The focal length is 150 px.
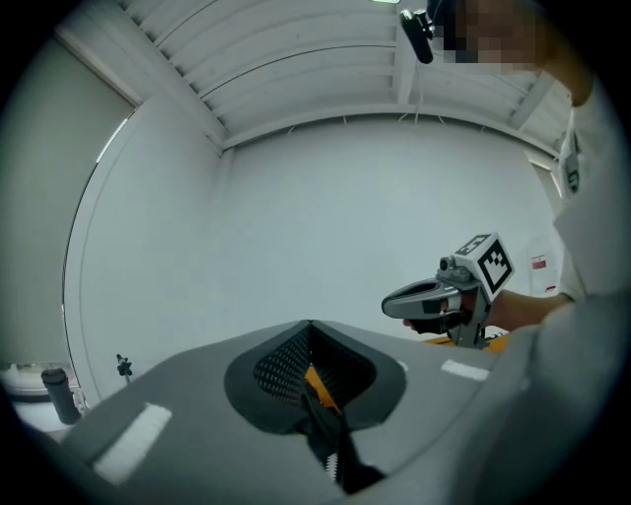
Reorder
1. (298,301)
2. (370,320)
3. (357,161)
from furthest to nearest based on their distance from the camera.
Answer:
(357,161), (298,301), (370,320)

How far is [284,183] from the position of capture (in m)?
1.241

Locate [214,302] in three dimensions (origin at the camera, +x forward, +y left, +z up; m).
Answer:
(1.143, 0.888, -0.460)

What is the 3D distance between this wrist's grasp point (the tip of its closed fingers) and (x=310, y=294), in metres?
0.921

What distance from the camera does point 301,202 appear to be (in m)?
1.163

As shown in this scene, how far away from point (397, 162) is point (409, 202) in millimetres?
405

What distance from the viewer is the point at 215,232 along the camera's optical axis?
128.7 centimetres

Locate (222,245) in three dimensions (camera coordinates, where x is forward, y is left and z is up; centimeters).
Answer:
(124.3, 84.6, 5.3)

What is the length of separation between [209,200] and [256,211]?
0.619 meters

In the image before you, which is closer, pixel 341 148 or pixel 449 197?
pixel 449 197

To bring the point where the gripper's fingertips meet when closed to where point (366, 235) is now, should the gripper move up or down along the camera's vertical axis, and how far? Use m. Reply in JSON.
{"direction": "up", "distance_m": 0.163}

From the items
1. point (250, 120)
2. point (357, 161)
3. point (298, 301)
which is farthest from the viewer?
point (250, 120)

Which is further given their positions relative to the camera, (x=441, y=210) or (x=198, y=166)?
(x=198, y=166)

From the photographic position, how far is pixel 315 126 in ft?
4.381

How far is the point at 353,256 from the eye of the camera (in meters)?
0.992

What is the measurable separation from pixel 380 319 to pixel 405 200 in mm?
873

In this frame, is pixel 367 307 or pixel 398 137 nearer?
pixel 367 307

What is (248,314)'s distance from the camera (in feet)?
3.476

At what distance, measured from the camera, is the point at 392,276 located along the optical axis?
91.1 centimetres

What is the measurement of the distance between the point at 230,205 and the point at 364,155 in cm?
134.6

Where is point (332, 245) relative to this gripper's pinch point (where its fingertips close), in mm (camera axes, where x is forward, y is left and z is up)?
(928, -122, 94)

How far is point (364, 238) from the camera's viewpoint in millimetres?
1002

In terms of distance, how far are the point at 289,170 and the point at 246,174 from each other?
490 mm

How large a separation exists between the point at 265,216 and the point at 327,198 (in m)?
0.536

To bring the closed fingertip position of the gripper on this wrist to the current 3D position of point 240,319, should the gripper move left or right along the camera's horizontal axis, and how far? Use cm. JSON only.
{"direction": "left", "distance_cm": 60.5}

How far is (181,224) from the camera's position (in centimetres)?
100.8

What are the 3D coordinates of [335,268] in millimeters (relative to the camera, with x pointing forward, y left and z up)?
(1000, -146, -122)
